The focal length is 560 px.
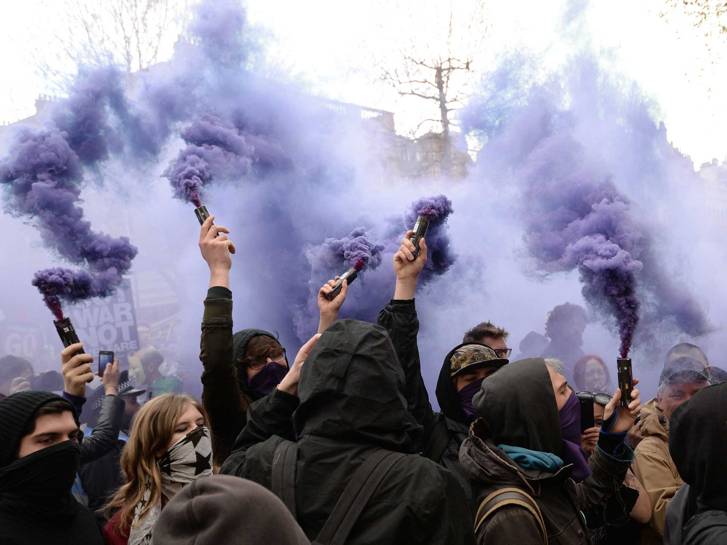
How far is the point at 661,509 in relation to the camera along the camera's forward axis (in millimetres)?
3025

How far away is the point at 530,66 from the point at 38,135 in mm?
5716

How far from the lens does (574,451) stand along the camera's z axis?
228 centimetres

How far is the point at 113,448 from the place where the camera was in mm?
3459

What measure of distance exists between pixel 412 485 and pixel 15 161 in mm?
5749

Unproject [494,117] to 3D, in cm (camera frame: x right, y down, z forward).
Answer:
(167, -198, 709)

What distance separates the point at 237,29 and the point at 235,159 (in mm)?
1507

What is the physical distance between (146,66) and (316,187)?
2528 mm

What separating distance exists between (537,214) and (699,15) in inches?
132

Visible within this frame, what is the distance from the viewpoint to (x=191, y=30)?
6.41 metres

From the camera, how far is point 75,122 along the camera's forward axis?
238 inches

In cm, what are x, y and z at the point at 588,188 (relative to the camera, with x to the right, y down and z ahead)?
(268, -100, 663)

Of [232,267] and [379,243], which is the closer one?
[379,243]

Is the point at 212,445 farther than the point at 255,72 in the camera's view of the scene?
No

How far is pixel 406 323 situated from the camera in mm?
2855

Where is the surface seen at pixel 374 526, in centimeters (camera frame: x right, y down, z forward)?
(3, 74, 161)

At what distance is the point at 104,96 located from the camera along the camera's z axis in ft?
20.3

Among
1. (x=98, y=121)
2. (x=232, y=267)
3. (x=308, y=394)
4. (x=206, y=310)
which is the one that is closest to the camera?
(x=308, y=394)

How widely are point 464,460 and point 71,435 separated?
5.32ft

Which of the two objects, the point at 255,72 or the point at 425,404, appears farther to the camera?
the point at 255,72

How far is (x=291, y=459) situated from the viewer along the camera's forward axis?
1793mm

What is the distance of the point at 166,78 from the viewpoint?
6.37 meters

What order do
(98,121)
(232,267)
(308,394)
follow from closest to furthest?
(308,394) < (98,121) < (232,267)
